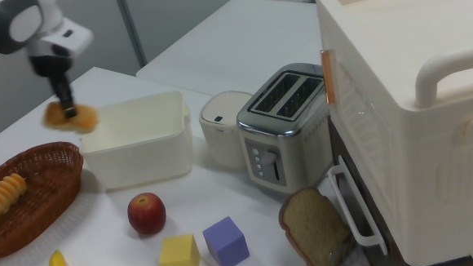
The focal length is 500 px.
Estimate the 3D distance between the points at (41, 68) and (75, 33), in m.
0.099
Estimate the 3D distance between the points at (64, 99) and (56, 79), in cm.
4.1
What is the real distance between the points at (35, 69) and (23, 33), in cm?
15.3
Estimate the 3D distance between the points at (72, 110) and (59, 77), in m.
0.106
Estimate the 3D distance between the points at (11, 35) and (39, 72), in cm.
16.7
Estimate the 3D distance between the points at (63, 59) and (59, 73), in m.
0.030
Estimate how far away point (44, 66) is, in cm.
91.0
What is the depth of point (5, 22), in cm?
75.0
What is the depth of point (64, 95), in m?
0.938
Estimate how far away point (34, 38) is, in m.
0.862
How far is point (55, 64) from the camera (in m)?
0.915
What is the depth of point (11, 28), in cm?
76.0
